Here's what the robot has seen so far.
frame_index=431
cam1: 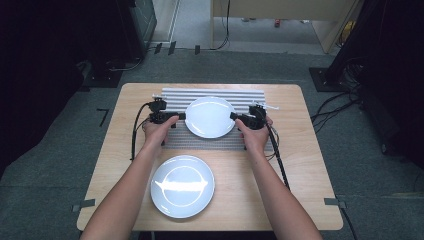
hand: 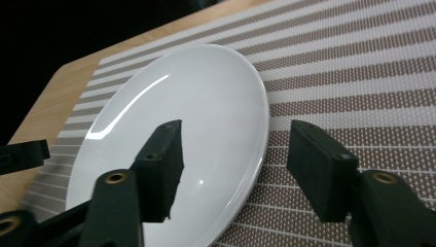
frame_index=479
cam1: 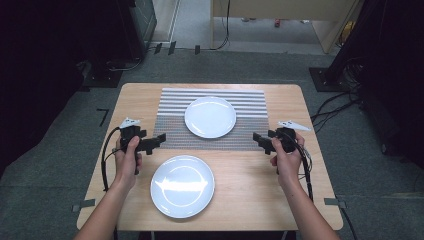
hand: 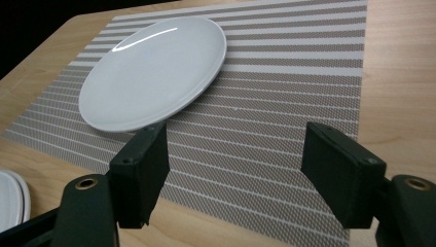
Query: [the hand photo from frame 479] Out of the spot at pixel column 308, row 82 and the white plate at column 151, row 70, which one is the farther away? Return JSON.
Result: {"result": "white plate at column 151, row 70"}
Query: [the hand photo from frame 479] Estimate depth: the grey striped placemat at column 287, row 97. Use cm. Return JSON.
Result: {"result_cm": 21.0}
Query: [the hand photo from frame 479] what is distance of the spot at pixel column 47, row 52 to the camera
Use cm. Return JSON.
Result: {"result_cm": 46.6}
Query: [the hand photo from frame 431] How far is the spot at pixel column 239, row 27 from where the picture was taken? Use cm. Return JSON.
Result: {"result_cm": 23.5}
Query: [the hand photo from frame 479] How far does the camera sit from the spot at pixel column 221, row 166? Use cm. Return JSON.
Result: {"result_cm": 19.0}
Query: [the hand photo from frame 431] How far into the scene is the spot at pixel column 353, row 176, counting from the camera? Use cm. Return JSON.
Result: {"result_cm": 7.0}
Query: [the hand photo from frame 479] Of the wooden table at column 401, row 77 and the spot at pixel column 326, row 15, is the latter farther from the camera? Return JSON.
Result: {"result": true}
